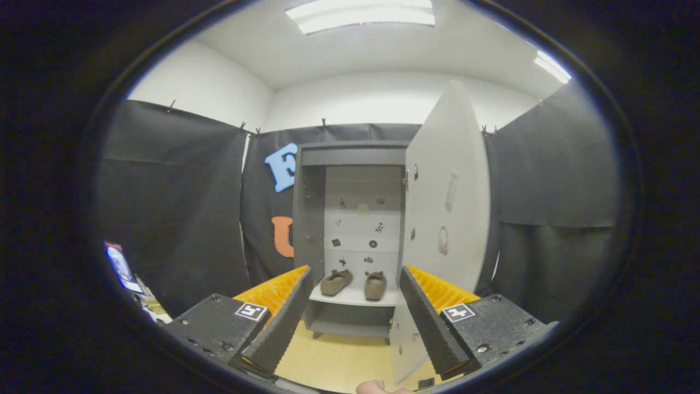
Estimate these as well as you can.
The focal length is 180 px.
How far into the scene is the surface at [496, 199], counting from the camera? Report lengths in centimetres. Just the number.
84.6
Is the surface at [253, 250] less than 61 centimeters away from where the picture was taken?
No
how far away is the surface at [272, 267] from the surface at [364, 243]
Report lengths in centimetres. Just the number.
72.4
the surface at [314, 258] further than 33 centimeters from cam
Yes
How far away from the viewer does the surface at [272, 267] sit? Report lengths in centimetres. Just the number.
102.2
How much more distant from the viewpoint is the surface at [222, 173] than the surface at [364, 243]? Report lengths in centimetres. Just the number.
14.8
